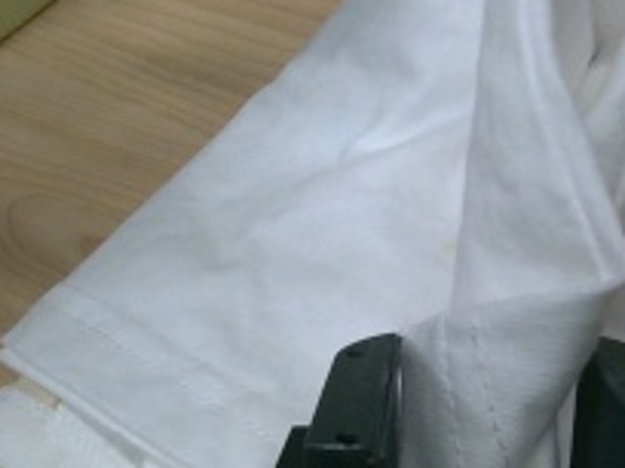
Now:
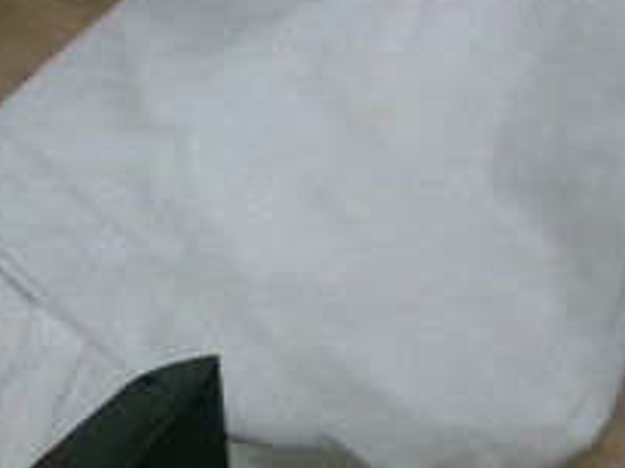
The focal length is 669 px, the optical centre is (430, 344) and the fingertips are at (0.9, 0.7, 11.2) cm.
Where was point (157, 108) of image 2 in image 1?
[229, 253]
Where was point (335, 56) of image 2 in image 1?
[402, 198]
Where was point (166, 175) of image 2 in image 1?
[248, 314]
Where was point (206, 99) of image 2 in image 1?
[276, 240]
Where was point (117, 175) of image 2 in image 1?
[201, 320]
